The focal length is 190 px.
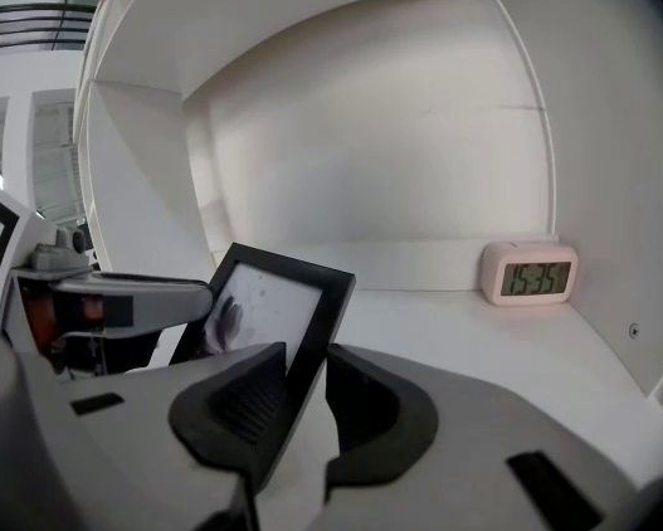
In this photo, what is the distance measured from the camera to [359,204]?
326 millimetres

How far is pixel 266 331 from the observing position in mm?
124

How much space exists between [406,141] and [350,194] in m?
0.13

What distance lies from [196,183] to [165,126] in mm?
226

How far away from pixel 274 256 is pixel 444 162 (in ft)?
0.94

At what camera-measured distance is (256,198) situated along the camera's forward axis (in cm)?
40.8

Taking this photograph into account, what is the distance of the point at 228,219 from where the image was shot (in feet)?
1.53

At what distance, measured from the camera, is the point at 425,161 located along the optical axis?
0.26 metres

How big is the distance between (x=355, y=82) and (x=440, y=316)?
38.6 centimetres

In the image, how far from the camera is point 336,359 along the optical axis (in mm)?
99

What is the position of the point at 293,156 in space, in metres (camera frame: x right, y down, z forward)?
(-0.072, -0.217, 0.339)

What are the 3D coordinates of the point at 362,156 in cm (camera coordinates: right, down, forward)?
(5.7, -18.3, 29.5)

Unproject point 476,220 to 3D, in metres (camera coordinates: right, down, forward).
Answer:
(0.229, -0.067, 0.262)

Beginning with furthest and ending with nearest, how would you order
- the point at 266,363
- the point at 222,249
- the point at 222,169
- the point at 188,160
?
the point at 222,249, the point at 222,169, the point at 188,160, the point at 266,363

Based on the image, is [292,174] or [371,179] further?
[292,174]

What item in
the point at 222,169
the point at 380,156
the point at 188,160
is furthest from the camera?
the point at 222,169

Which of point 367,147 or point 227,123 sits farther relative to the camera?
point 227,123

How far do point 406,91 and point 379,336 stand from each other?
36.0 centimetres

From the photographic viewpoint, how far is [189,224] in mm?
354

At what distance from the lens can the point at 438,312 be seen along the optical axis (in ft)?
0.76

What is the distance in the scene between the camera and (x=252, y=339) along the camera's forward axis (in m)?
0.12

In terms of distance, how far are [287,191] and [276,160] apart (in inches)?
2.90

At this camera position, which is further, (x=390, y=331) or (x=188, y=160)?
(x=188, y=160)
